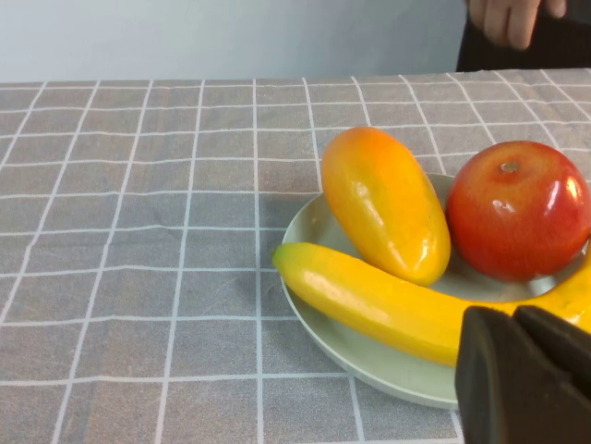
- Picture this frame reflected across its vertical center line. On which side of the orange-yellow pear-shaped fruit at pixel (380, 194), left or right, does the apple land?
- Left
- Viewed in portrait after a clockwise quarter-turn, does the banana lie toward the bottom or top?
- Bottom
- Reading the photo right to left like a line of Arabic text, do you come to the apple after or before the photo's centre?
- Before
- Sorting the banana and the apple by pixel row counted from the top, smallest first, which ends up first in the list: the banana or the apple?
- The apple
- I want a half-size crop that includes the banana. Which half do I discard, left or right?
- Left
